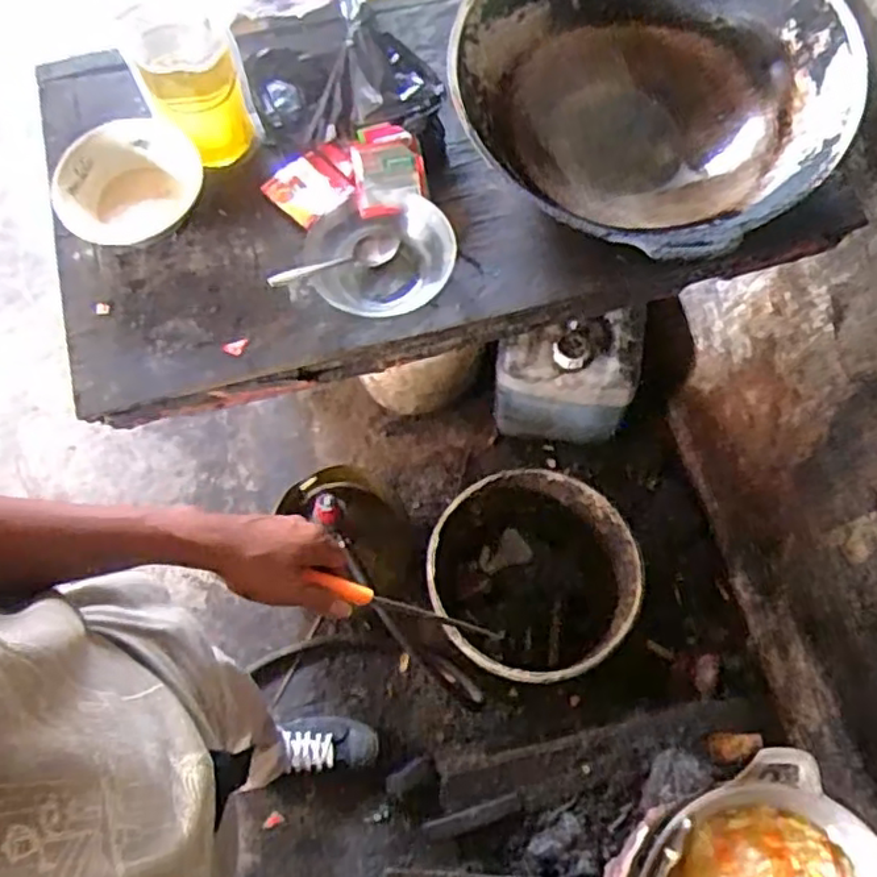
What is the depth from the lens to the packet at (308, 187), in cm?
86.4
